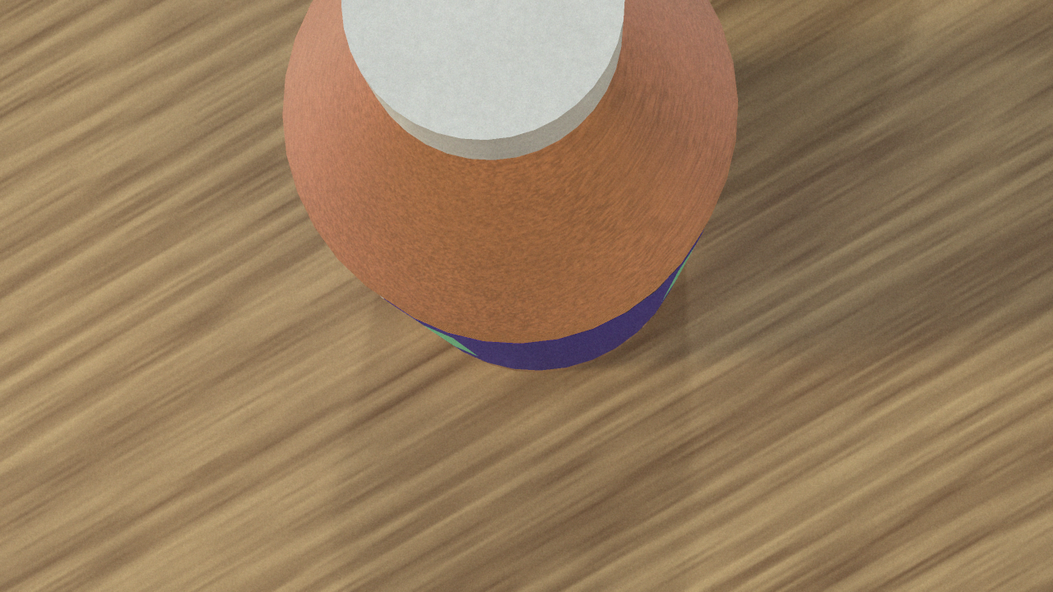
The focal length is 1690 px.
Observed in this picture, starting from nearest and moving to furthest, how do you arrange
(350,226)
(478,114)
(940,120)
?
(478,114) < (350,226) < (940,120)

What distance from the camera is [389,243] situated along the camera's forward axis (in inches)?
8.81

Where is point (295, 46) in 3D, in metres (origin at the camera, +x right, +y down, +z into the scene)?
(-0.032, -0.035, 0.238)

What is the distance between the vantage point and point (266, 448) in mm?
372

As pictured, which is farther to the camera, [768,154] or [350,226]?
[768,154]

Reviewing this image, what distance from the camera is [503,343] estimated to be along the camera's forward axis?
25.5 cm

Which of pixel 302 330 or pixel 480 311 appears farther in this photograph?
pixel 302 330

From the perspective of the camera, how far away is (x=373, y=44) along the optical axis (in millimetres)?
179

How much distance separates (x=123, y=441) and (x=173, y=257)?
4.2 centimetres

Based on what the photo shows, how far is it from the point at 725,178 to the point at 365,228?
0.051m

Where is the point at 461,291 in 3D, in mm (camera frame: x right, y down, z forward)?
(-9, -1, 226)

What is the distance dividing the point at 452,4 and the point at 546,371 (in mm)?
193

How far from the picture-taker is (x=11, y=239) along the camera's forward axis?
37.8cm

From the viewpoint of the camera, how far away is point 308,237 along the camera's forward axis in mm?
375

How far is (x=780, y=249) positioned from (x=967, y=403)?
5.2cm

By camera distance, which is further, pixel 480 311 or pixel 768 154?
pixel 768 154

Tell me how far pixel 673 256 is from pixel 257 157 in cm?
16.6

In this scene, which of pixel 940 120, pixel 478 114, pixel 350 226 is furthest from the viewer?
pixel 940 120

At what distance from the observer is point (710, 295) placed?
37.1cm

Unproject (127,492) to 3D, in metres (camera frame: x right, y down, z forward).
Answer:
(-0.088, 0.043, 0.372)

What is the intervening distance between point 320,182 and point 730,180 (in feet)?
0.530

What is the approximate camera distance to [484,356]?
320 mm

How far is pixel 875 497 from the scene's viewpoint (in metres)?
0.366
